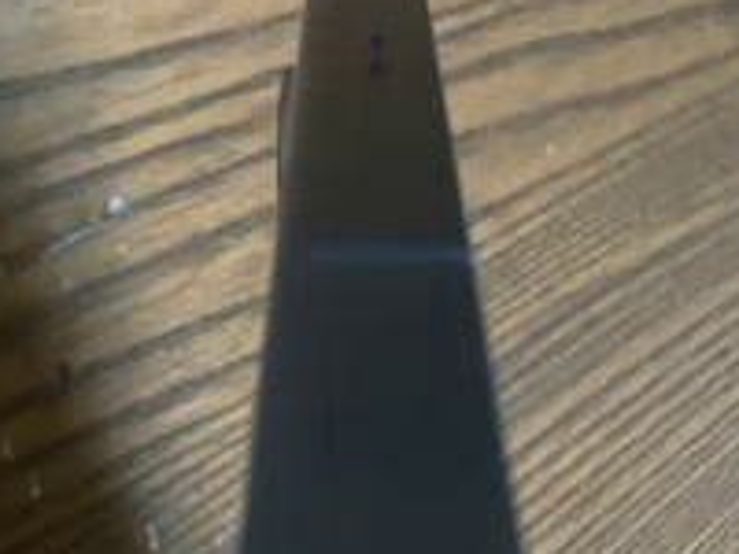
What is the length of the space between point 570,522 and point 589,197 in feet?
0.17

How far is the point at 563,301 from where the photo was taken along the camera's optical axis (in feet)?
0.61

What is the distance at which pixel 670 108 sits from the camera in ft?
0.67

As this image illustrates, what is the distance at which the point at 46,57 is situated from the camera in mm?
120

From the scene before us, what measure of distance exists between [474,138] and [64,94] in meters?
0.07

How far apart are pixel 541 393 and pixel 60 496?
0.08m

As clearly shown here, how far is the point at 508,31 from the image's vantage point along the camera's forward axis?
6.79 inches

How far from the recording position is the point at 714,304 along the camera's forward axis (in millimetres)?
221

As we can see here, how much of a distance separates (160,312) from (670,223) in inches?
4.24

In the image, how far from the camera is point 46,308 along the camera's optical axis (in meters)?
0.12

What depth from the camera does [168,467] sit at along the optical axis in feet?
0.44

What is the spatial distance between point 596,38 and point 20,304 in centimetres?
10.6

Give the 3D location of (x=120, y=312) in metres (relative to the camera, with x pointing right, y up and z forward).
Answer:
(-0.027, -0.004, 0.128)

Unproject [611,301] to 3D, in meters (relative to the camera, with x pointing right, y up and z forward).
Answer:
(0.040, -0.004, 0.196)

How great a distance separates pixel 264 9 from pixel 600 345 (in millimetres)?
85

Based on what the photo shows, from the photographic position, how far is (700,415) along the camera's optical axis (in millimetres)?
221

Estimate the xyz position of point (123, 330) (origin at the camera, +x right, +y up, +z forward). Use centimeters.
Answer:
(-2.6, -0.6, 12.8)

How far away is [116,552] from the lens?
12.9 centimetres
